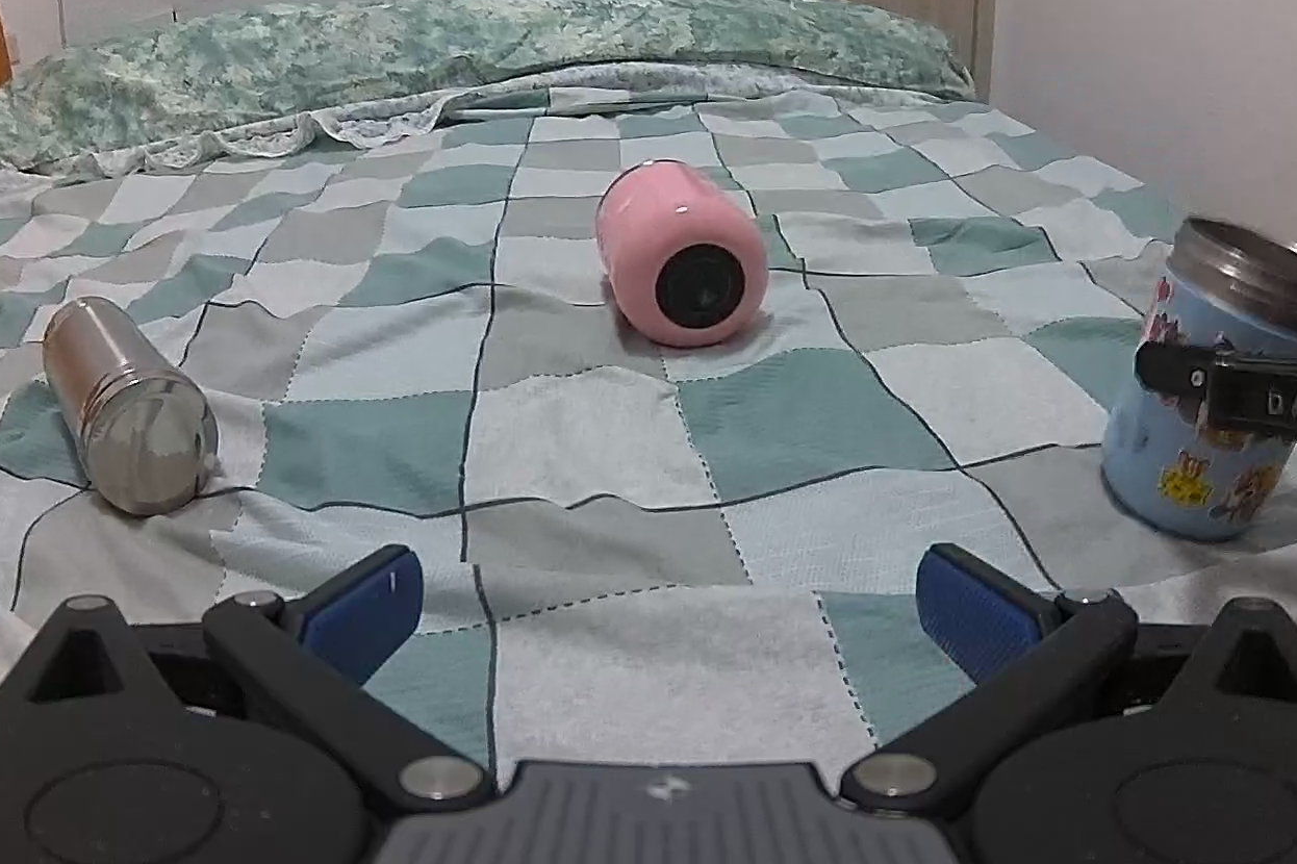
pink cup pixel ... [686, 254]
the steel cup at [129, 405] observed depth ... 25.7 centimeters
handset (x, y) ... not found
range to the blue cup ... 23.5 centimeters
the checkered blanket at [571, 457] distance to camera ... 30.8 centimeters
